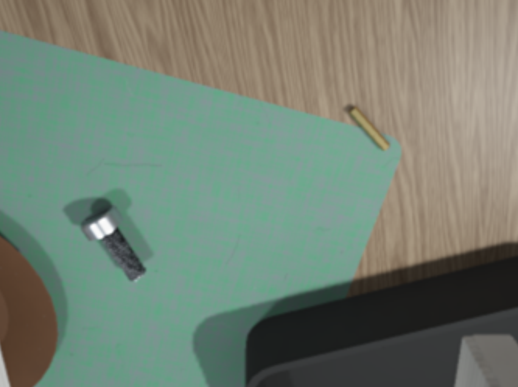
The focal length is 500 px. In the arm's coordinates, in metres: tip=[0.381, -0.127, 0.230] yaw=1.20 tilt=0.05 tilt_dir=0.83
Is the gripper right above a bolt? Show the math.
Bolt: at (114, 238)
Going straight down, the gripper lands at: (246, 93)
Offset right in the image: about -0.104 m
Offset up in the image: about -0.105 m
Image right, in the arm's axes = (cos(yaw), sin(yaw)) = (cos(1.20), sin(1.20)) = (0.362, 0.932)
Image up, in the arm's axes = (-sin(yaw), cos(yaw)) = (-0.932, 0.362)
Move = offset right * image right + offset up * image up = -0.104 * (0.362, 0.932) + (-0.105) * (-0.932, 0.362) = (0.060, -0.135) m
Target = tip + move = (0.381, -0.127) + (0.060, -0.135) = (0.441, -0.262) m
Length of the move = sqrt(0.060^2 + (-0.135)^2) = 0.148 m
Lined up (within 0.02 m)? 0.148 >= 0.02, so no
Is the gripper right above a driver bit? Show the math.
Driver bit: at (369, 128)
Going straight down, the gripper lands at: (246, 93)
Offset right in the image: about 0.090 m
Offset up in the image: about -0.026 m
Image right, in the arm's axes = (cos(yaw), sin(yaw)) = (cos(1.20), sin(1.20)) = (0.362, 0.932)
Image up, in the arm's axes = (-sin(yaw), cos(yaw)) = (-0.932, 0.362)
Move = offset right * image right + offset up * image up = 0.090 * (0.362, 0.932) + (-0.026) * (-0.932, 0.362) = (0.057, 0.074) m
Target = tip + move = (0.381, -0.127) + (0.057, 0.074) = (0.438, -0.053) m
Length of the move = sqrt(0.057^2 + 0.074^2) = 0.093 m
Lined up (within 0.02 m)? 0.093 >= 0.02, so no
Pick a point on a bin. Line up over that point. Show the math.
Bin: at (416, 378)
Going straight down, the gripper lands at: (246, 93)
Offset right in the image: about 0.150 m
Offset up in the image: about -0.271 m
Image right, in the arm's axes = (cos(yaw), sin(yaw)) = (cos(1.20), sin(1.20)) = (0.362, 0.932)
Image up, in the arm's axes = (-sin(yaw), cos(yaw)) = (-0.932, 0.362)
Move = offset right * image right + offset up * image up = 0.150 * (0.362, 0.932) + (-0.271) * (-0.932, 0.362) = (0.307, 0.042) m
Target = tip + move = (0.381, -0.127) + (0.307, 0.042) = (0.688, -0.085) m
Length of the move = sqrt(0.307^2 + 0.042^2) = 0.310 m
Lined up already (within 0.02 m)? 0.310 >= 0.02, so no
